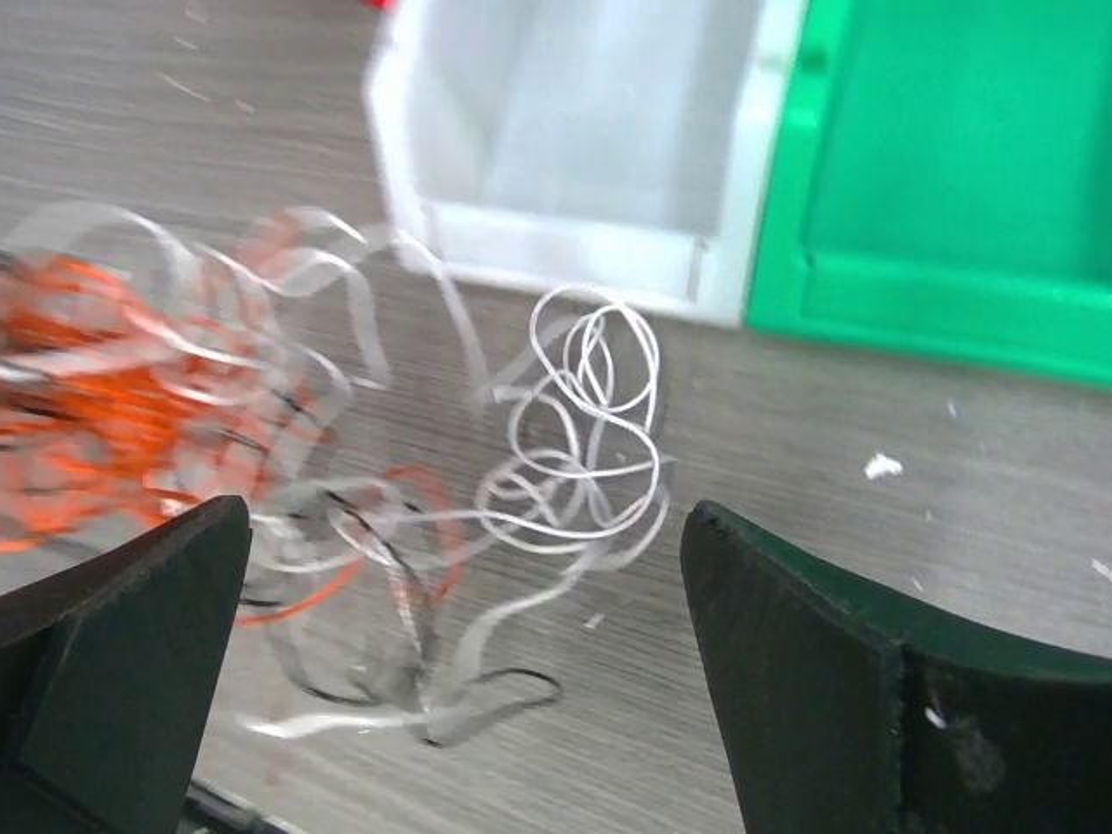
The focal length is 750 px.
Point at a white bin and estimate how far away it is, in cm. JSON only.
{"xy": [577, 113], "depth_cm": 29.1}
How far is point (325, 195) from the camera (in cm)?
32.7
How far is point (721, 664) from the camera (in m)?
0.126
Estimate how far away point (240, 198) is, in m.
0.343
